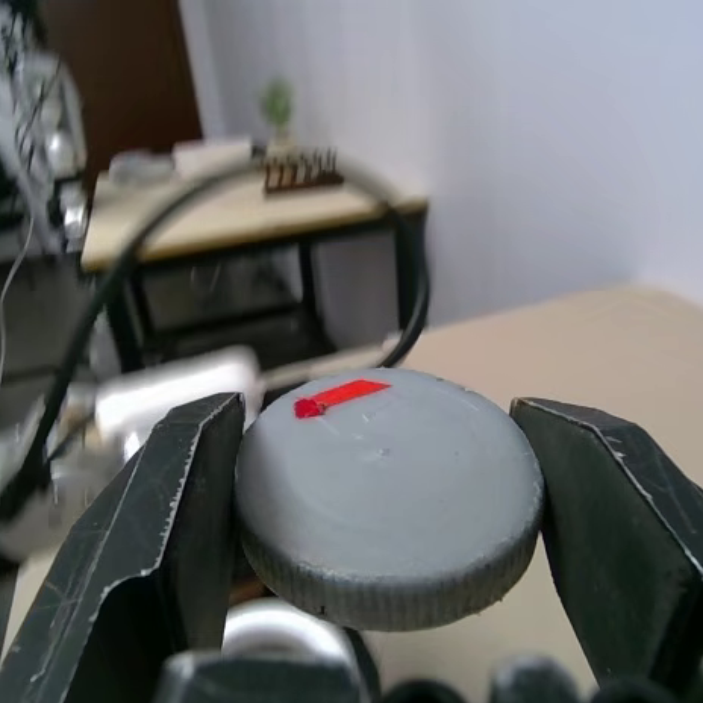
Query: Distance of the grey lid from the lens?
Result: ~3.2 inches
Query: What would you say the width of the grey lid is?
Result: ~1.7 inches
